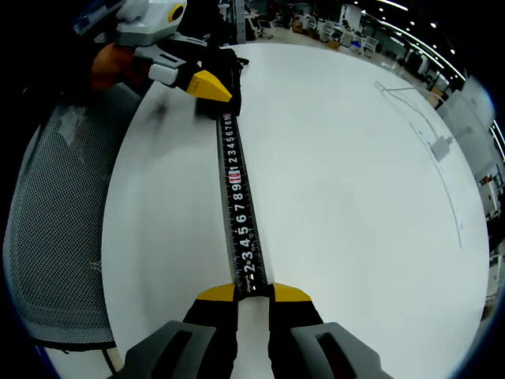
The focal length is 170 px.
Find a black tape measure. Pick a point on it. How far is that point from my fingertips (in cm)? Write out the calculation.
Where the fingertips would meet: pixel (259, 277), depth: about 12.5 cm
Black tape measure: pixel (242, 236), depth: about 11.9 cm
Forward = object depth - fingertip depth = 11.9 - 12.5 = -0.6 cm
Right of the fingertips: about -1.3 cm
Down from the fingertips: about -3.6 cm
Straight-line distance = sqrt(forward^2 + right^2 + down^2) = sqrt((-0.6)^2 + (-1.3)^2 + (-3.6)^2) = 3.9 cm
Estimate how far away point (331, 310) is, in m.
0.110
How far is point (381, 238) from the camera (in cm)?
13.0
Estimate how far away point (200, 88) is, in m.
0.153
